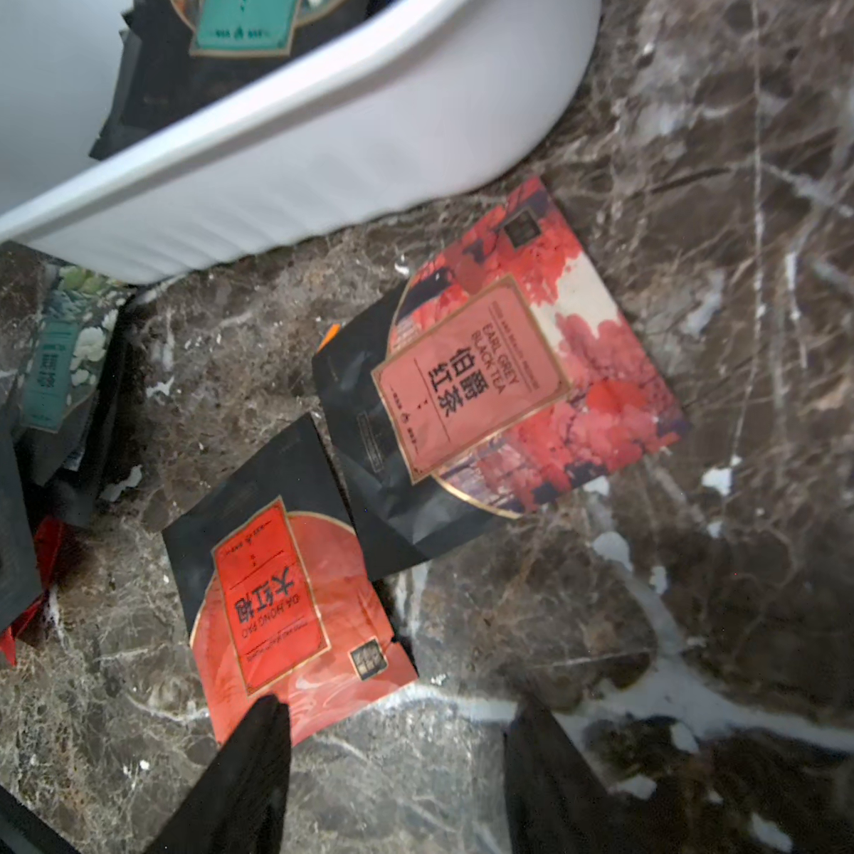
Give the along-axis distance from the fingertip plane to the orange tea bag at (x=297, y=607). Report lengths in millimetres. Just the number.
52
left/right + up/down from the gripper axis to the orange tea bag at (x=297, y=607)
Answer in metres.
left by 0.030, down by 0.026
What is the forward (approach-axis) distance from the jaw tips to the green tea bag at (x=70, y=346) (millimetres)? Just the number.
149
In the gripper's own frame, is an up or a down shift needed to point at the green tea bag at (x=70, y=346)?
up
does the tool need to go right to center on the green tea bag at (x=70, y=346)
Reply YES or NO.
NO
